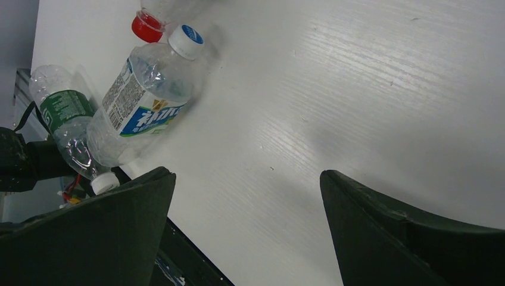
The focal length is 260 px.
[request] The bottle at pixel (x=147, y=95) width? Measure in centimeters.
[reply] ~7.0 centimeters
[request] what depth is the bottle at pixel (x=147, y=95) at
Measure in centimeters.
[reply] ~25.1 centimeters
